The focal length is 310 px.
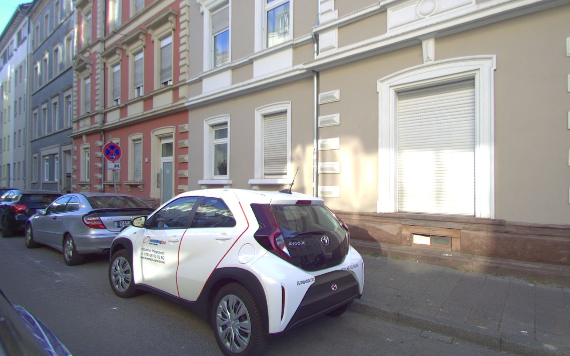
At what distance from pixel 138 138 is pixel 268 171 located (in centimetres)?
758

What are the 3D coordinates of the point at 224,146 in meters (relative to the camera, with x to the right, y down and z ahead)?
(-2.11, -1.08, 10.77)

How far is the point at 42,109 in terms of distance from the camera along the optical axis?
73.7 ft

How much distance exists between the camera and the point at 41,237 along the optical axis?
7.00 metres

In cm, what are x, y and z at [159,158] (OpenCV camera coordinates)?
(-511, -79, 1243)

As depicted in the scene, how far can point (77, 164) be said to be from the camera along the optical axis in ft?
57.0

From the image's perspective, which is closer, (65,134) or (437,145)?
(437,145)

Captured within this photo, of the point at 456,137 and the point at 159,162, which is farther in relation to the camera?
the point at 159,162

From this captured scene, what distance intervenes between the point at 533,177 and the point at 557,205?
49 cm

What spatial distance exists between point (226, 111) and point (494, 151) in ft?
23.5

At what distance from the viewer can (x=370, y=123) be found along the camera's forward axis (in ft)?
21.0

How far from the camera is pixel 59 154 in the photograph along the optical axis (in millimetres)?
19897

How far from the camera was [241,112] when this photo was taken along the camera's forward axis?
9154 mm

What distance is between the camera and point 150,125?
1255cm

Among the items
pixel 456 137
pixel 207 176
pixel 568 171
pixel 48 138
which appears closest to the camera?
pixel 568 171

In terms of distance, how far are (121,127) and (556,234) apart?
1540 cm

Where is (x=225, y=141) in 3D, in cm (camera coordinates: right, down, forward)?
(-195, -117, 995)

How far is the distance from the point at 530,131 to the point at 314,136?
158 inches

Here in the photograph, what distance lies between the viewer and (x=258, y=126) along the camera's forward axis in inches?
344

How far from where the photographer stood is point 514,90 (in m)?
4.87

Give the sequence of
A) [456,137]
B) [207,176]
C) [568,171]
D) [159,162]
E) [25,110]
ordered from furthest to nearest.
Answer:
[25,110], [159,162], [207,176], [456,137], [568,171]

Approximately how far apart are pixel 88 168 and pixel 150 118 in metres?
6.95

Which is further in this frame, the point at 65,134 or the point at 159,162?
the point at 65,134
